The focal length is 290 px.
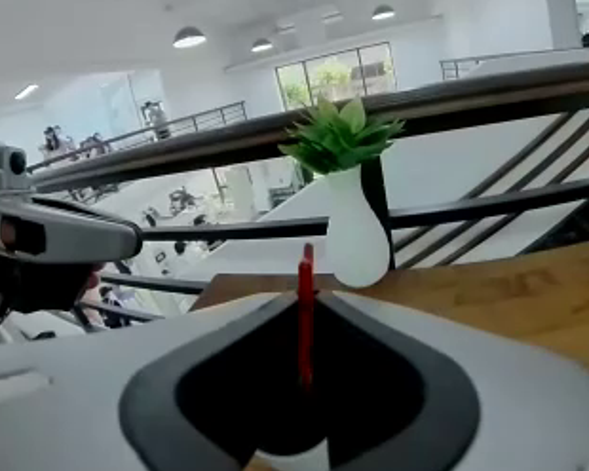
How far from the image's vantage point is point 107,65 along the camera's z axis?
4.286 m

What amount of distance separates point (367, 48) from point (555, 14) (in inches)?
205.04

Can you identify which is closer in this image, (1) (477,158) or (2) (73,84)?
(1) (477,158)

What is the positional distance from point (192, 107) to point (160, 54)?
1562mm

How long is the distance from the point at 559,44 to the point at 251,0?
6.131m

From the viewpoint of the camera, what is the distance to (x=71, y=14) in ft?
10.711

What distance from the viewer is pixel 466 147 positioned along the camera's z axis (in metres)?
1.667

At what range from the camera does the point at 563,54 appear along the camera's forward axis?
116.6cm

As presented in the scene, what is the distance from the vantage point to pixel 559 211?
1594 mm

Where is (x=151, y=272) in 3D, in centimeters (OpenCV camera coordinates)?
(-302.3, 88.2, 597.7)

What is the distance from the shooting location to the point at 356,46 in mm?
5944

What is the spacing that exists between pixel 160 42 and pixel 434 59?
657.1cm

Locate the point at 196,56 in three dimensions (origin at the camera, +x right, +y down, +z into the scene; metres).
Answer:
(-2.594, -4.404, 6.138)

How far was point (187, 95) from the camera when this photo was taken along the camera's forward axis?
6.228 metres

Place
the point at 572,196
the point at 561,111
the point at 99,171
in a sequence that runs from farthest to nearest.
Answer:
the point at 99,171, the point at 572,196, the point at 561,111

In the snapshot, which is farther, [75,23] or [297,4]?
[297,4]

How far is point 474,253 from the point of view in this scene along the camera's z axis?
6.229 ft
